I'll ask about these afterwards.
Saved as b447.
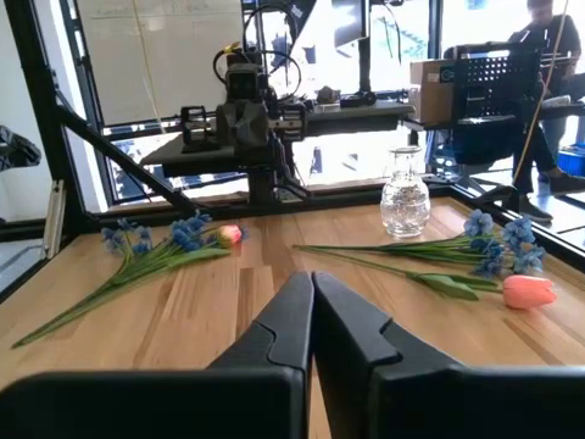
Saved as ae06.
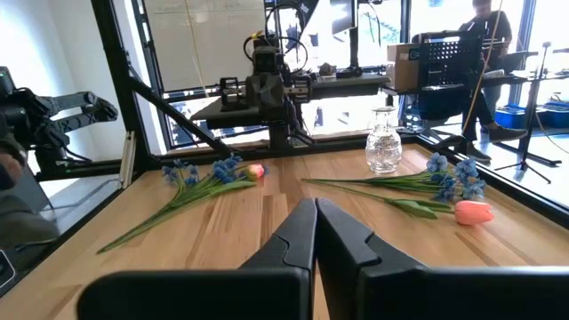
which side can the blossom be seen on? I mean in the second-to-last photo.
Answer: right
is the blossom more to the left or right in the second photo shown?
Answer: right
